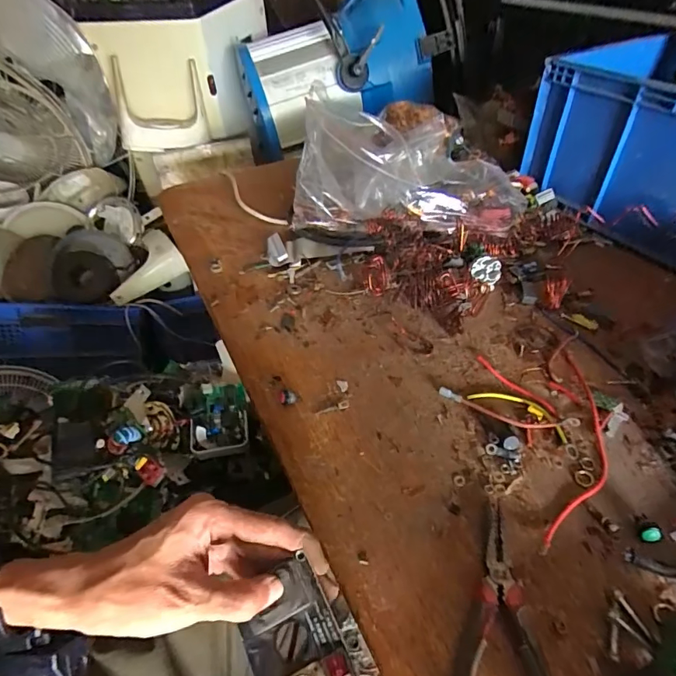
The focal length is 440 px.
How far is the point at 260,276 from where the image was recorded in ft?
1.954

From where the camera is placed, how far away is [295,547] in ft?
0.930

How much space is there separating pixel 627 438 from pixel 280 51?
1.063 metres

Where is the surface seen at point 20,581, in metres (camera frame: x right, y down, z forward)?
(-0.187, 0.144, 0.259)

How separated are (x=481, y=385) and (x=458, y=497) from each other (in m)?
0.128

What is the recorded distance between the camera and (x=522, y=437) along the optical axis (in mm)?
390

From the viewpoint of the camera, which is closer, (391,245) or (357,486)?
(357,486)

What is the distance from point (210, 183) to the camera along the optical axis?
82.9 centimetres

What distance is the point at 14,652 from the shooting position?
0.283m

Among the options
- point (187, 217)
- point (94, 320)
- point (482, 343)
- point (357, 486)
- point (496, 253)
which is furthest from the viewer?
point (94, 320)

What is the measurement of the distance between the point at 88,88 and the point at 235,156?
405mm

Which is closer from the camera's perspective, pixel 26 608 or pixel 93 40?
pixel 26 608

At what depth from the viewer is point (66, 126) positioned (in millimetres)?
1112

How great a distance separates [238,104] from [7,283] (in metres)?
0.733

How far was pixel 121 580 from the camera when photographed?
25.1 centimetres

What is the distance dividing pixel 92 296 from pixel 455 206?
95.0 cm

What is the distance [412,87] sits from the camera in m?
1.055

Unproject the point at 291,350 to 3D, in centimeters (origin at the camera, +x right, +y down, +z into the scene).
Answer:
(-5.1, 1.5, 49.3)

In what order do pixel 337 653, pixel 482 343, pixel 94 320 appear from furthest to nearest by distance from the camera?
pixel 94 320
pixel 482 343
pixel 337 653

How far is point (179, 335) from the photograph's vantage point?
1213mm

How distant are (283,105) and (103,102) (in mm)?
505

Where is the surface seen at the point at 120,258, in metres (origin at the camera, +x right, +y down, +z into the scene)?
(-0.573, -0.208, 1.192)

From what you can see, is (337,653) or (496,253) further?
(496,253)
